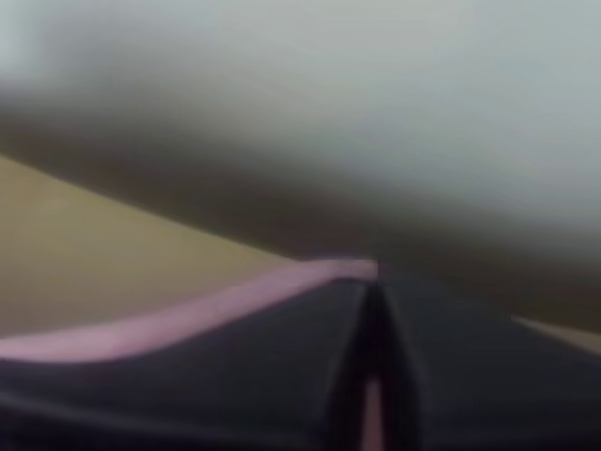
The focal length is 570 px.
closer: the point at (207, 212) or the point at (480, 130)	the point at (480, 130)
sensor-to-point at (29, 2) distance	370 millimetres
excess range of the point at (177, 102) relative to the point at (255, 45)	64 millimetres
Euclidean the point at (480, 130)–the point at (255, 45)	139 millimetres
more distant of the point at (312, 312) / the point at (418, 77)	the point at (418, 77)
